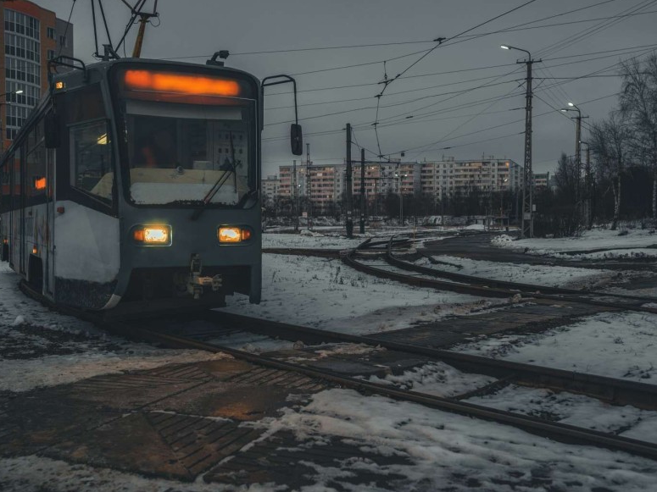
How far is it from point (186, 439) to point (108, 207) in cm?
386

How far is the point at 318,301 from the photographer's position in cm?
1096

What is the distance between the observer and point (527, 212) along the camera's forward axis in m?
32.5

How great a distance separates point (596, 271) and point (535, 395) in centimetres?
1255

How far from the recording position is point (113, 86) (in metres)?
6.97

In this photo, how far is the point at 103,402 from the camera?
185 inches

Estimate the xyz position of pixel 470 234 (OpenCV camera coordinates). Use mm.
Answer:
(10552, -821, 46257)

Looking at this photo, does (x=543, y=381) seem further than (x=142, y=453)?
Yes

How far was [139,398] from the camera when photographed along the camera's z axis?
15.7ft

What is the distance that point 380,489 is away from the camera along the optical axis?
126 inches

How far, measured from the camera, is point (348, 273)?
16.2 m

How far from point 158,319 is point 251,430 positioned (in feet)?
17.7

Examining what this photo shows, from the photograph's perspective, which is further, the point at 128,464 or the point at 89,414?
the point at 89,414

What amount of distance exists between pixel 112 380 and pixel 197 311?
11.7 feet

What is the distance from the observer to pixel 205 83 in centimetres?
748

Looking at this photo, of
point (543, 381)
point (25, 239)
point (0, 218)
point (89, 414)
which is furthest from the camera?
point (0, 218)

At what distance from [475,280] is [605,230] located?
27.9m

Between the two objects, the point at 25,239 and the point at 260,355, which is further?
the point at 25,239

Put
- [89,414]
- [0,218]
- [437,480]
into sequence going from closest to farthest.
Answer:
[437,480], [89,414], [0,218]

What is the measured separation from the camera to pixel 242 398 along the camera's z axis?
15.8 feet

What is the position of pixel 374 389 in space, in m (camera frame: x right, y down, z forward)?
(0.37, 1.16, 4.96)

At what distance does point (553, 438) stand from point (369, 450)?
1231 mm

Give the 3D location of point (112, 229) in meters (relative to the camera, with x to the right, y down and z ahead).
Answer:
(-2.45, -0.18, 6.93)
